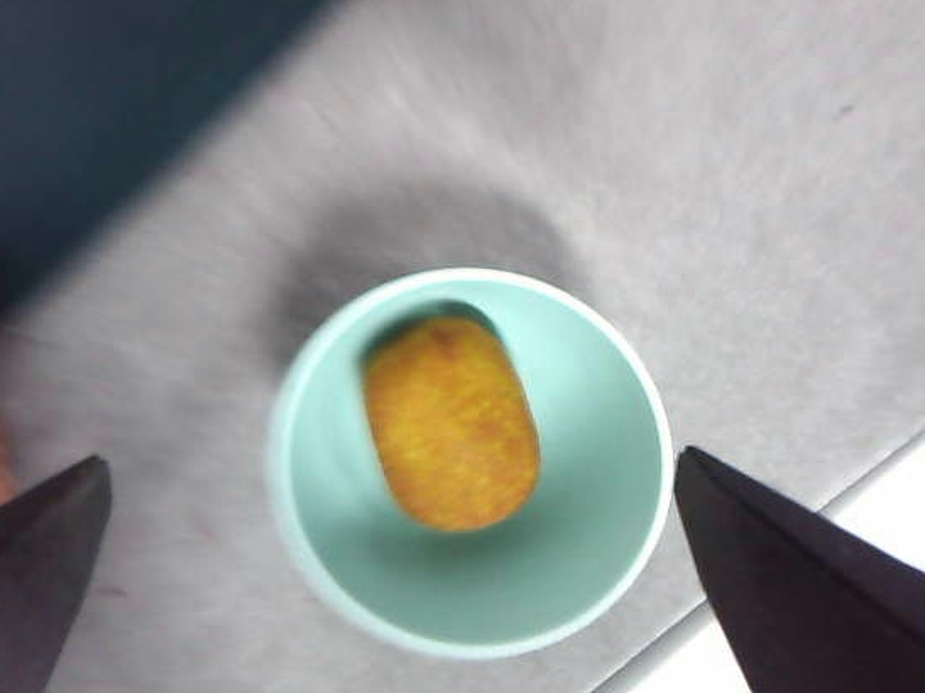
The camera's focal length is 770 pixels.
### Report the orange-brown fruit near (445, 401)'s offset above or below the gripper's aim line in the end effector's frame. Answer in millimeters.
Down by 52 mm

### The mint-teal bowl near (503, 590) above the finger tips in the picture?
No

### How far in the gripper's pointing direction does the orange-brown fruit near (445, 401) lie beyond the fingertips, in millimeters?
118 mm

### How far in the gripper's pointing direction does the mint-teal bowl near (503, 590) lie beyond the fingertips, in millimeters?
105 mm

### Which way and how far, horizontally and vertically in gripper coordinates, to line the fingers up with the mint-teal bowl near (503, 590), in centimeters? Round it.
Right by 4 cm and down by 12 cm

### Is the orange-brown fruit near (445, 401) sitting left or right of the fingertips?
Right

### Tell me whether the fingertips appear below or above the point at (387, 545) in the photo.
Above

